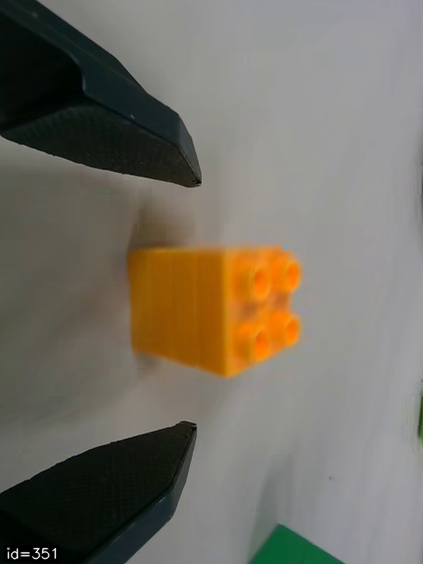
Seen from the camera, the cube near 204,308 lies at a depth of 0.09 meters.
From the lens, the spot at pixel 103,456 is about 0.08 meters away.
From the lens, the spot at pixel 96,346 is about 0.10 meters away.
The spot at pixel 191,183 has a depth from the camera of 0.10 meters.
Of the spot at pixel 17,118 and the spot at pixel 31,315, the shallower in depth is the spot at pixel 17,118.
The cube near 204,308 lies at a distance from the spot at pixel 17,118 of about 0.06 meters.
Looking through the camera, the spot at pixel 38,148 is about 0.07 meters away.
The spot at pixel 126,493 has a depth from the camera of 0.07 meters.
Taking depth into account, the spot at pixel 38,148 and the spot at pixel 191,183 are 0.04 meters apart.
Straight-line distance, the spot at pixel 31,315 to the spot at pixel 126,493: 0.05 meters.
